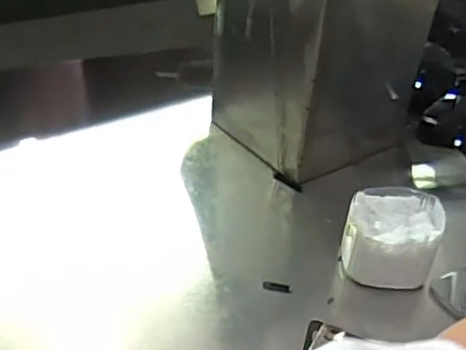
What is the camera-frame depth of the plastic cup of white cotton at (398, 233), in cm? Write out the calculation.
Opposite edges: (341, 238), (442, 238)
Physical size across the line of sight ≈ 8.7 cm
Apparent size = 442 - 341 = 101 px
Focal length ≈ 640 px
Distance = focal length × physical size / apparent size = 640 × 8.7 / 101 = 55.1 cm
